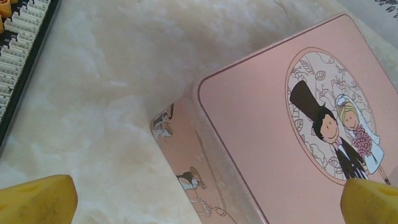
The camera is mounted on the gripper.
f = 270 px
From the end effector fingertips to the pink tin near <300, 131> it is 12.2 centimetres.
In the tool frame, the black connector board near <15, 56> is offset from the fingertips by 13.6 centimetres left, 1.4 centimetres up and 10.2 centimetres forward.
